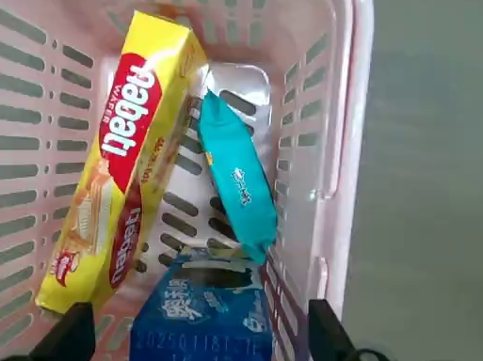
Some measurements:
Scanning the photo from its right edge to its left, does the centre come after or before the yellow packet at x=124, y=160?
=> before
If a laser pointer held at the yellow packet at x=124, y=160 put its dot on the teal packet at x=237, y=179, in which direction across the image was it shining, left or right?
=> right
